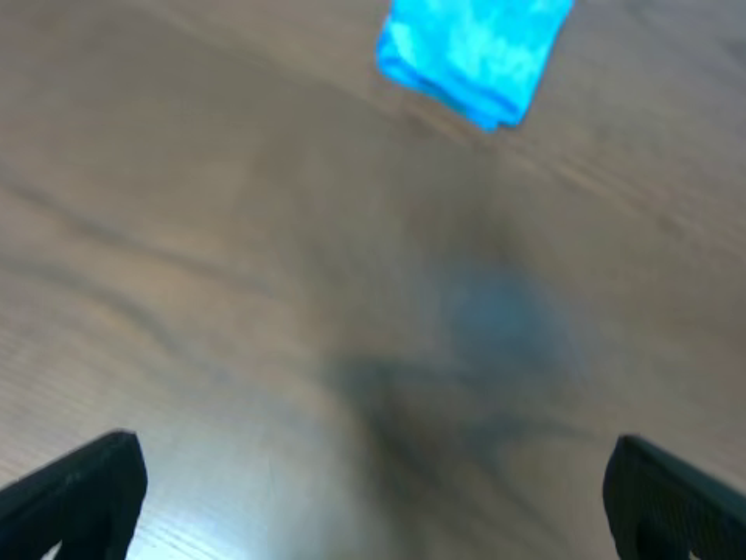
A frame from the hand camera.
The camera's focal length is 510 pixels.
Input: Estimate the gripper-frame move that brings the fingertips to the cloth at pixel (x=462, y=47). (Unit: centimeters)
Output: Right 7.3 cm, up 6.3 cm and forward 37.0 cm
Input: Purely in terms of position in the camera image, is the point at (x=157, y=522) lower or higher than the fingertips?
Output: Lower
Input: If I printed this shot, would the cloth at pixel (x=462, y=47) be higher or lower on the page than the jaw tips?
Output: Higher
